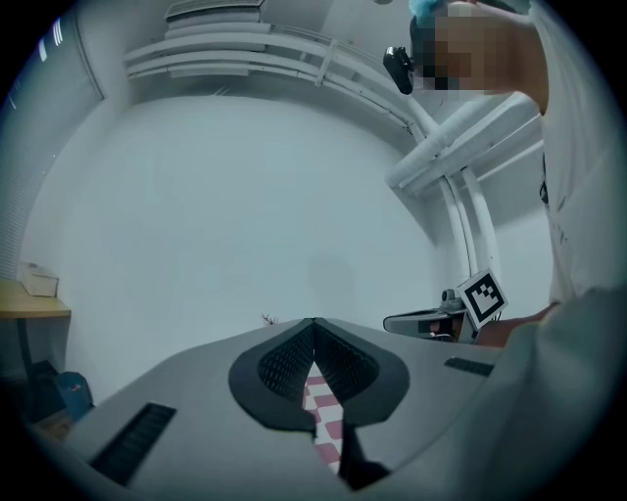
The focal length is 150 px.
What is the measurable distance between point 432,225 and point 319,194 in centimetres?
113.8

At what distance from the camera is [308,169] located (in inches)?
32.30

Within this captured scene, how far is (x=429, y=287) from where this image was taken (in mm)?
938

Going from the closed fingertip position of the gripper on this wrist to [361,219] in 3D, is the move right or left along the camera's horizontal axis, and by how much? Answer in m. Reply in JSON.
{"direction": "right", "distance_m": 0.283}

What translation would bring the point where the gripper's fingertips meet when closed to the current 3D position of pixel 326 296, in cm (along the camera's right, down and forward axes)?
(5.9, 17.0, 55.9)

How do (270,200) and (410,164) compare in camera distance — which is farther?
(410,164)

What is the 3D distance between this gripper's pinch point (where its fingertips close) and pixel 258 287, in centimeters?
54.1

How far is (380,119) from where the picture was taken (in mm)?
1358

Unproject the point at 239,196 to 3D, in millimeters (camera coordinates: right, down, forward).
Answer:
(-353, -258, 654)

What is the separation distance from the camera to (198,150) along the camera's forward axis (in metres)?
0.64

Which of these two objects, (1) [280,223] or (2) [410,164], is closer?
(1) [280,223]

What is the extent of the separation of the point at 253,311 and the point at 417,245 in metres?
1.17

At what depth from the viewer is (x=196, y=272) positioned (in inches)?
20.42

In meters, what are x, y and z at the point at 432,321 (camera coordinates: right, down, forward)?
(0.184, 0.111, 0.177)

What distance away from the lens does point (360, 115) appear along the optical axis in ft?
4.19

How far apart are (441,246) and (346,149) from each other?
1.16 meters

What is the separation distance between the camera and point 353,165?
96.3 centimetres

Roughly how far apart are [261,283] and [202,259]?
0.893 ft

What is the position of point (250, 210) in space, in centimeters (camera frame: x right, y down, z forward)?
(-29.1, -18.1, 65.4)

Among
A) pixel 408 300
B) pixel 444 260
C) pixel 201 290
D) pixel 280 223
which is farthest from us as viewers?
pixel 444 260

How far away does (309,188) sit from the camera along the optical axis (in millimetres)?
788

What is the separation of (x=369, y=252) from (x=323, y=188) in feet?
1.50

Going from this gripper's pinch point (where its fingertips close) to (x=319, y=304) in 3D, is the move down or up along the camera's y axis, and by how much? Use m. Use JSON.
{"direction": "down", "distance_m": 0.201}

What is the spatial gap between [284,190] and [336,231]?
0.35 metres

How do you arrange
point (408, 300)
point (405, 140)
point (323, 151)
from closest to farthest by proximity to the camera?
point (408, 300) < point (323, 151) < point (405, 140)

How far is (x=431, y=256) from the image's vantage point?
1.03 m

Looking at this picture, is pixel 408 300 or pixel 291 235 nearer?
pixel 291 235
